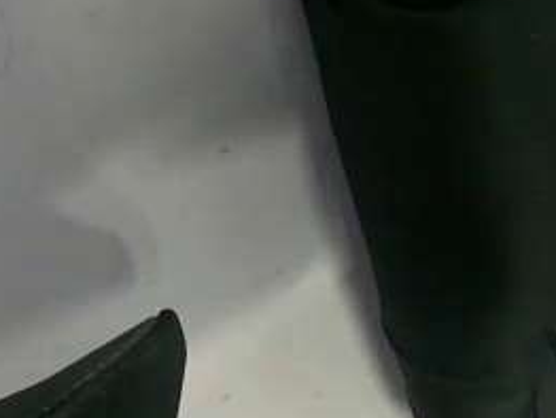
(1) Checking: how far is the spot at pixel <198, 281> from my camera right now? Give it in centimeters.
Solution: 17.5 cm
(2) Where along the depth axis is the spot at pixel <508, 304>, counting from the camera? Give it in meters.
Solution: 0.174 m
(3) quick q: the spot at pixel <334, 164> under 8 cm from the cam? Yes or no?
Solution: No
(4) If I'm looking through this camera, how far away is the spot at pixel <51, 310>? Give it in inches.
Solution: 6.1 in
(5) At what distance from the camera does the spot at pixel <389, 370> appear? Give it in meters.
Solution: 0.247 m
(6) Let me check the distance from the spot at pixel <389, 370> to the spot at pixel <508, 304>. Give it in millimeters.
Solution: 79 mm
